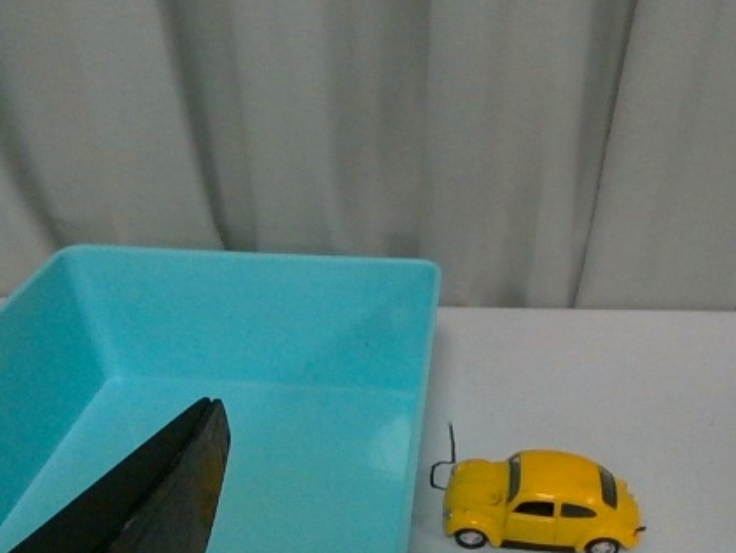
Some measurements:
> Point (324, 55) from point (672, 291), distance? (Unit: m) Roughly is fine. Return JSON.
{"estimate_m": 0.33}
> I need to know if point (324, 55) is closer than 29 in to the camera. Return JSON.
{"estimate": true}
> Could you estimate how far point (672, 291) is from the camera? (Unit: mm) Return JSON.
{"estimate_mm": 544}
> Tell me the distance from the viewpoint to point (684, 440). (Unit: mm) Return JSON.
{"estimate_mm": 437}
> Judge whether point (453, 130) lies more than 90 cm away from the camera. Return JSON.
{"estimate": false}
